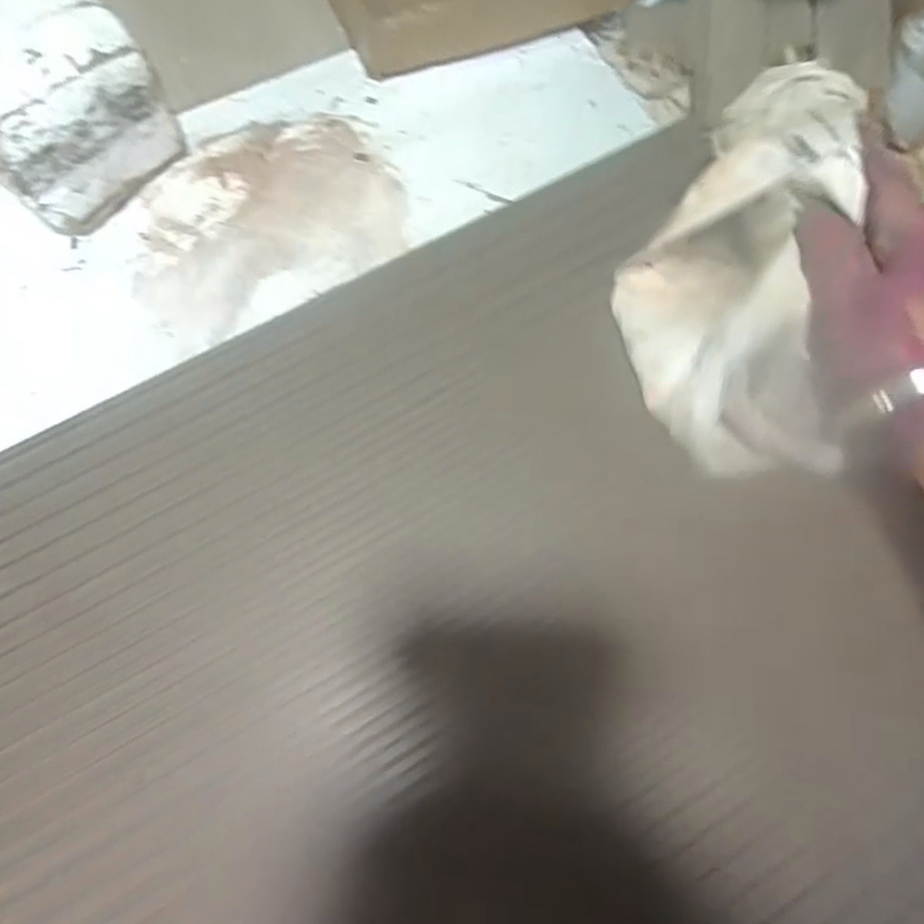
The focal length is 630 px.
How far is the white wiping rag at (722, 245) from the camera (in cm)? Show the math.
Opposite edges: (766, 70), (730, 479)
Actual size ≈ 22.0 cm
Size in pixels = √((766 − 730)² + (479 − 70)²) = 411 px
Distance = focal length × actual size / size in pixels = 630 × 22.0 / 411 = 33.7 cm
